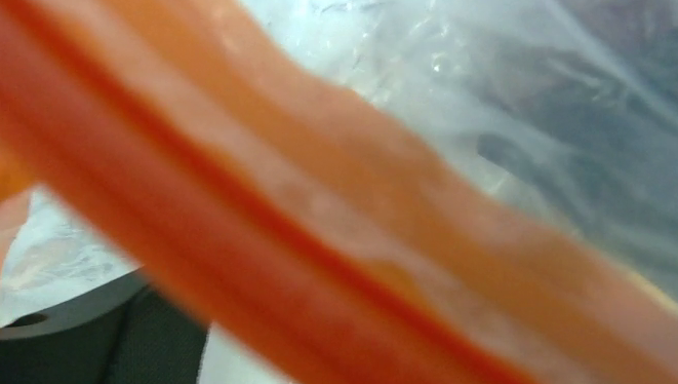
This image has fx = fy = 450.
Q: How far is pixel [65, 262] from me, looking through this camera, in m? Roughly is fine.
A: 0.16 m.
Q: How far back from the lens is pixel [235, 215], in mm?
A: 131 mm.
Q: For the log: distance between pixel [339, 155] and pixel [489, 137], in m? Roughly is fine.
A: 0.05 m.
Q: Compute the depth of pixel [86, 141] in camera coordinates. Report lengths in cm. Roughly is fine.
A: 12 cm.
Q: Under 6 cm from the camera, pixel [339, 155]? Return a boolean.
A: False
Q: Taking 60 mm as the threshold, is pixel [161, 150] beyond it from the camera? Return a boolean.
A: True
